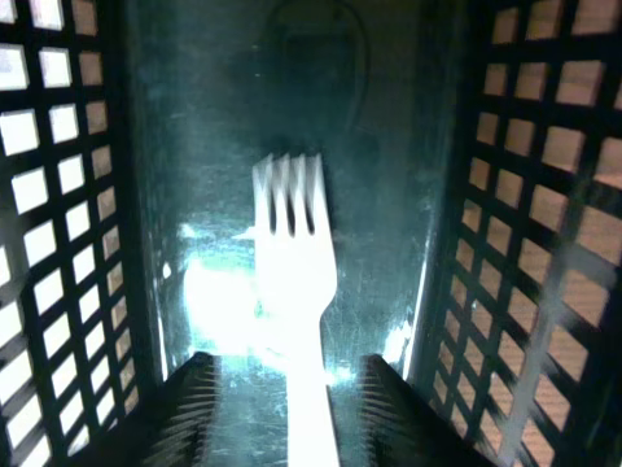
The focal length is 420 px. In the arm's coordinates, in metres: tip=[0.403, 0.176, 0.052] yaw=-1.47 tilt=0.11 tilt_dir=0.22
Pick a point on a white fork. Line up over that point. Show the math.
White fork: at (294, 245)
Spot straight below the gripper: (289, 276)
Error right in the image ~ 0.002 m
Error up in the image ~ 0.012 m
Image right, in the arm's axes = (cos(yaw), sin(yaw)) = (cos(-1.47), sin(-1.47)) = (0.101, -0.995)
Image up, in the arm's axes = (-sin(yaw), cos(yaw)) = (0.995, 0.101)
Move = error right * image right + error up * image up = 0.002 * (0.101, -0.995) + 0.012 * (0.995, 0.101) = (0.012, -0.001) m
New position = tip + move = (0.403, 0.176) + (0.012, -0.001) = (0.415, 0.175) m
Length of the move = sqrt(0.012**2 + (-0.001)**2) = 0.012 m
Lined up before moving (within 0.02 m)? 0.012 < 0.02, so yes
